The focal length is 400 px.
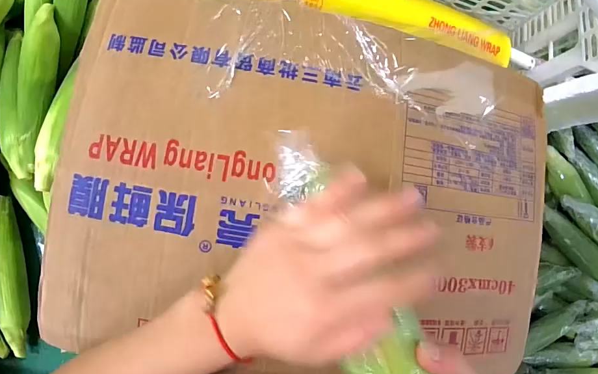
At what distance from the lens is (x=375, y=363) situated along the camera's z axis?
0.215 metres

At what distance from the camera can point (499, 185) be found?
37.5 centimetres

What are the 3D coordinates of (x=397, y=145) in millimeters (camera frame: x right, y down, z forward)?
(88, -37, 352)

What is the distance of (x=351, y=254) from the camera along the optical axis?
0.210 metres

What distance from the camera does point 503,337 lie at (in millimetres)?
357

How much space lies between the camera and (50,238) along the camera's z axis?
0.957ft

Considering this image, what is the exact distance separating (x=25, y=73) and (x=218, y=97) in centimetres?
34.0

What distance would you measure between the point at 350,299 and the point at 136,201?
0.640 ft

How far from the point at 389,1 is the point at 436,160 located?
0.202 metres

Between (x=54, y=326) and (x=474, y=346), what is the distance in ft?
1.276

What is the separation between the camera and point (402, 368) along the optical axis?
213mm

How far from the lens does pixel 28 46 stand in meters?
0.445

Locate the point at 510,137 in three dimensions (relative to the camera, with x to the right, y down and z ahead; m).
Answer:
(0.225, -0.051, 0.383)

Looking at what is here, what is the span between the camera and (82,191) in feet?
0.977

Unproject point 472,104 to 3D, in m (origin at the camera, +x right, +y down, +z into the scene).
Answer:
(0.174, -0.081, 0.369)

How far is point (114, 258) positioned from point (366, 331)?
0.211m

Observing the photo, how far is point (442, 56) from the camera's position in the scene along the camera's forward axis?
375 mm
